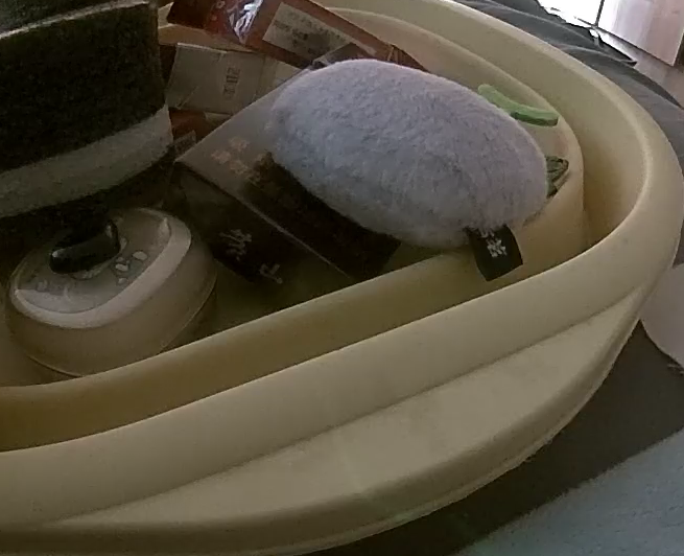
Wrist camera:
(1) Give the depth of point (191, 456) relative to the camera. Reply in plain English.
Solution: Roughly 8.3 cm from the viewpoint.
(2) Give the depth of point (395, 7) relative to the camera. Reply in plain English.
Solution: Roughly 22.9 cm from the viewpoint.
(3) Give the depth of point (252, 354) relative to the camera. Reply in plain English.
Solution: Roughly 10.4 cm from the viewpoint.
(4) Give the depth of point (192, 473) relative to the camera. Reply in plain English.
Solution: Roughly 8.3 cm from the viewpoint.
(5) Give the depth of point (210, 513) relative to the camera. Reply in plain English.
Solution: Roughly 8.0 cm from the viewpoint.
(6) Give the depth of point (94, 477) relative to the camera. Reply in plain English.
Solution: Roughly 8.0 cm from the viewpoint.
(7) How much distance lies between point (191, 456) and point (395, 7), point to point? Reply in plain English.
Solution: Just about 19.5 cm.
